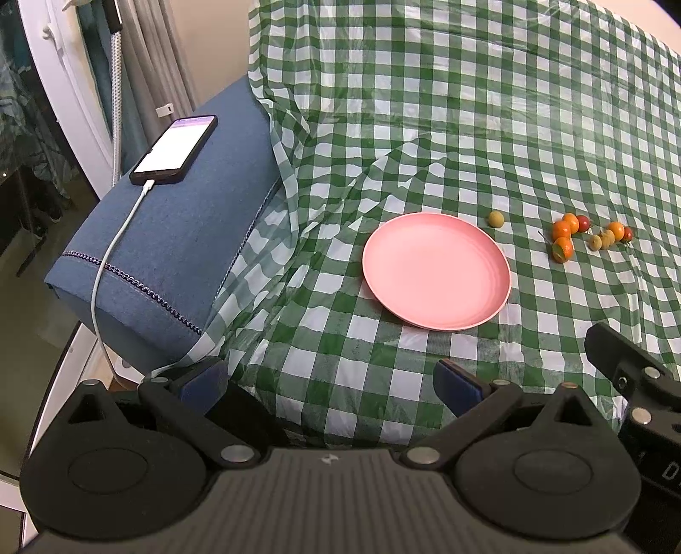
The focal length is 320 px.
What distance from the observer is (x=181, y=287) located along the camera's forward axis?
29.2 cm

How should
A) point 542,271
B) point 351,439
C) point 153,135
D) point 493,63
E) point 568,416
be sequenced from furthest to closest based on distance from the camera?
point 153,135 → point 493,63 → point 542,271 → point 351,439 → point 568,416

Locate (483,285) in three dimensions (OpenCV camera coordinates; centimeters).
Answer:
(19.6, 0.2, 37.7)

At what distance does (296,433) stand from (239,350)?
11.1cm

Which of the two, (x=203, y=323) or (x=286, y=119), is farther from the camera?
(x=286, y=119)

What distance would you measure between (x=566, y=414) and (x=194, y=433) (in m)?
0.105

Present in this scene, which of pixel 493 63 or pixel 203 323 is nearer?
pixel 203 323

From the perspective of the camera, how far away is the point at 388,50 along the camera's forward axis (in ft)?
1.708

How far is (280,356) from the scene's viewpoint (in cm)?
34.1

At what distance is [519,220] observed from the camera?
456mm

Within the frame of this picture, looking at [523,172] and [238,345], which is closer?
[238,345]

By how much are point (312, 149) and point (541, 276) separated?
45.8cm

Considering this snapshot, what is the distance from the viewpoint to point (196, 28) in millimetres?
683

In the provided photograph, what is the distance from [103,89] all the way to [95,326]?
0.774 metres

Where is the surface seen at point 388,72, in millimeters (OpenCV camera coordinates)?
(118, -441, 546)

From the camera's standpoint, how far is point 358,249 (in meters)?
0.441

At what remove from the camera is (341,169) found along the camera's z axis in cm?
54.4

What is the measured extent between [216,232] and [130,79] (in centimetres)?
65.0

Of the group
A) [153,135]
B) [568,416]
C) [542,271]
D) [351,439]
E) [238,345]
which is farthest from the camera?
[153,135]

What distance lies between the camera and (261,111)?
0.457 m

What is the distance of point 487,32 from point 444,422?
0.726m

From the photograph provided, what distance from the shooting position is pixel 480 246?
410 millimetres

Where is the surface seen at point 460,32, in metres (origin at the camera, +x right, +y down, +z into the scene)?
(0.270, -0.527, 0.464)
